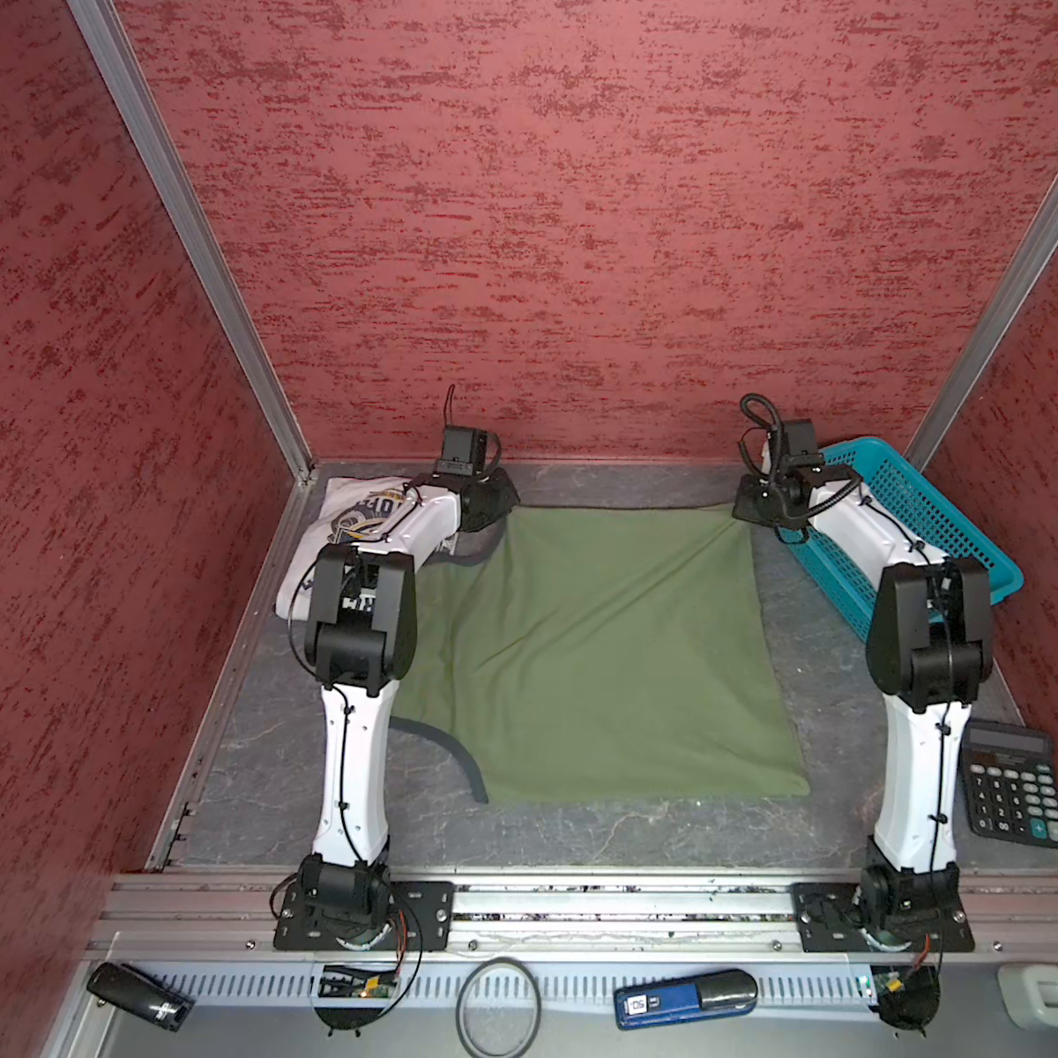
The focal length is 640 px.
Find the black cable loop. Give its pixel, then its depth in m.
(488, 962), 0.715 m
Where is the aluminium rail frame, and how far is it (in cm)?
(145, 918), 76.9 cm
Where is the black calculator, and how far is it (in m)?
(1009, 778), 0.850 m
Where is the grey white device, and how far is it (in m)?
(1031, 994), 0.674 m
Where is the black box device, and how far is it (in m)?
(137, 994), 0.678 m
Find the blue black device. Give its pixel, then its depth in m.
(700, 994), 0.664 m
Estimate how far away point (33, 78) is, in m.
0.66
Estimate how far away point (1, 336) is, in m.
0.62
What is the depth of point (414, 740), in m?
0.89
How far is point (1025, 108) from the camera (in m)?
0.81
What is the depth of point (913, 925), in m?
0.69
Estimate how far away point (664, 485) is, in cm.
121.8
